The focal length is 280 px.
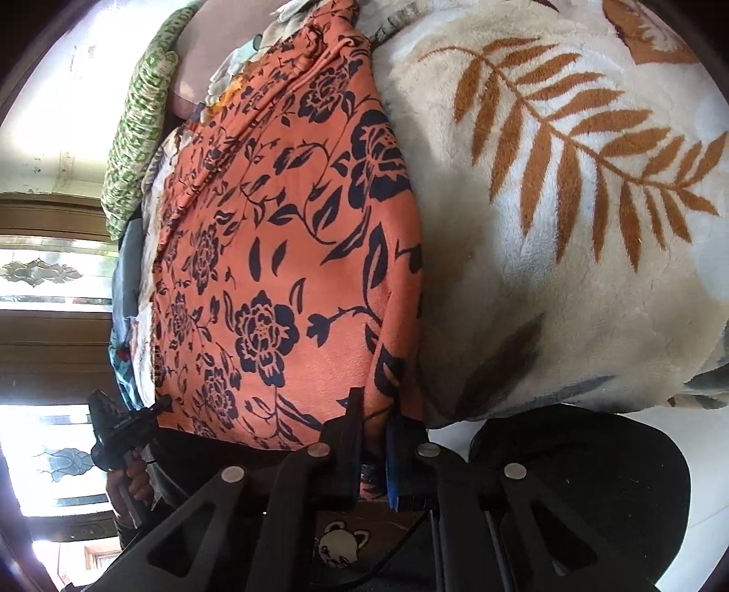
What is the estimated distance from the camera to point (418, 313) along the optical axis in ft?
0.372

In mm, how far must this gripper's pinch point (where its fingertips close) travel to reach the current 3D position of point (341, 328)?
41

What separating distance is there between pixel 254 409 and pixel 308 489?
0.553 feet

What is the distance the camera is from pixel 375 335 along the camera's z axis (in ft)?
0.444

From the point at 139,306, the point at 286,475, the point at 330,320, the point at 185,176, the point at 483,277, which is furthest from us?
the point at 139,306

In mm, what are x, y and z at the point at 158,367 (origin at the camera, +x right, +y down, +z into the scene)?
(-361, 82, 372)

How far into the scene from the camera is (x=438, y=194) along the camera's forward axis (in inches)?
4.82

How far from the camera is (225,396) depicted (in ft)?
0.776

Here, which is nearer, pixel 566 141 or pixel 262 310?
pixel 566 141

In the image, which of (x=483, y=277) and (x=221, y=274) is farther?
(x=221, y=274)

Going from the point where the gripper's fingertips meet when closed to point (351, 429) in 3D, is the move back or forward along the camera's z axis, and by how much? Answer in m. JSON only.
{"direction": "back", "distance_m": 0.035}

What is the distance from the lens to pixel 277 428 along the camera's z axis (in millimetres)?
196

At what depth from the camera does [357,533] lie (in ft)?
1.016

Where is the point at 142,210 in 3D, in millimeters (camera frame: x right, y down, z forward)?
(-705, -341, 603)

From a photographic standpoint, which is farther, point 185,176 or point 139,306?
point 139,306

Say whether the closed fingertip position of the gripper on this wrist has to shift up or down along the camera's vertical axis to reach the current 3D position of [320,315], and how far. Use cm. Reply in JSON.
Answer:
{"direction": "up", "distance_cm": 3.9}

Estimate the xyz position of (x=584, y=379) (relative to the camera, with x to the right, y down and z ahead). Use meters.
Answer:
(0.100, 0.028, 0.099)

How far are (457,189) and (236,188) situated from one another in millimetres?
218

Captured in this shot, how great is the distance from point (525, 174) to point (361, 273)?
95 mm

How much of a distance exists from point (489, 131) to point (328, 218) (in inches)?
4.10

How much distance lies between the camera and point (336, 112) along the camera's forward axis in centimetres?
16.1

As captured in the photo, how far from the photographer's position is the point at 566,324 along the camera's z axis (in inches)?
3.83

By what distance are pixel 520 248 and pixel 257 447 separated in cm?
25.5

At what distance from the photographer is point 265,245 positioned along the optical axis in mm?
190

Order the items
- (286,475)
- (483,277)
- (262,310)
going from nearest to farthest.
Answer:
(286,475)
(483,277)
(262,310)

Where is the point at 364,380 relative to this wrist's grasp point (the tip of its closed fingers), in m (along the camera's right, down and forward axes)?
(-0.004, -0.005, 0.012)
